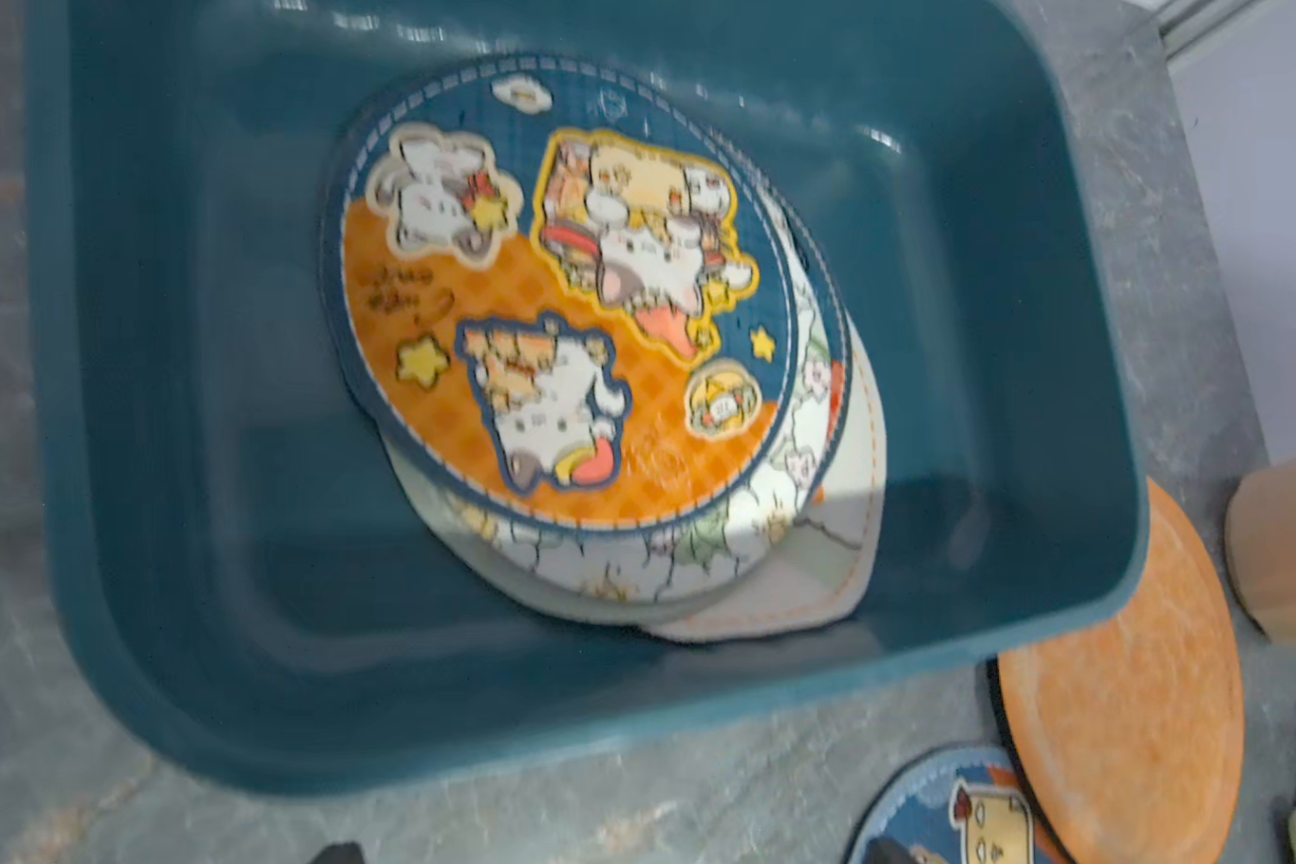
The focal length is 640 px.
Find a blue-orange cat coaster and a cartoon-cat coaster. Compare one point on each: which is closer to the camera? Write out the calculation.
Blue-orange cat coaster: at (959, 813), depth ≈ 28.2 cm
Cartoon-cat coaster: at (572, 318), depth ≈ 22.7 cm
Depths: 22.7 < 28.2
Closer to the camera: cartoon-cat coaster
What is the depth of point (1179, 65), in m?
0.47
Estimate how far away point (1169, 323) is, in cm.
41.5
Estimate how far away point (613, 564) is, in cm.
22.6
